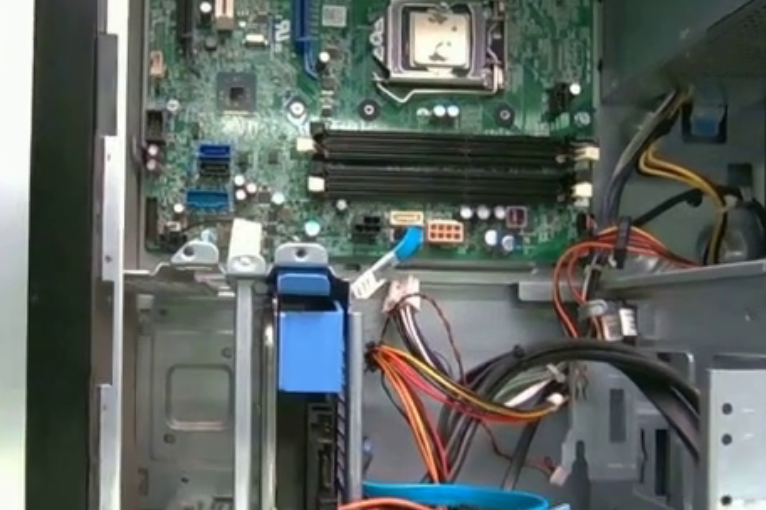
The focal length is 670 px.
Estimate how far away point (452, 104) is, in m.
0.357
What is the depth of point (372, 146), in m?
0.351
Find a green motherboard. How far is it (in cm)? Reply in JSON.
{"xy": [351, 56], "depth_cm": 35.8}
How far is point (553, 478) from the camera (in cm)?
36.7
